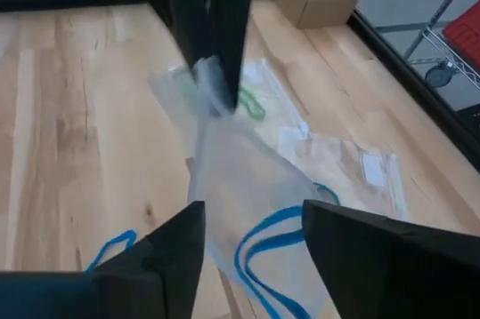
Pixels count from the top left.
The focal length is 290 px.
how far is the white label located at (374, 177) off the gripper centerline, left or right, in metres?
right: 0.166 metres
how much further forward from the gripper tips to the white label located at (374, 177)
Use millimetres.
220 millimetres
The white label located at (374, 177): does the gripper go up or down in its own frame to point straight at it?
down
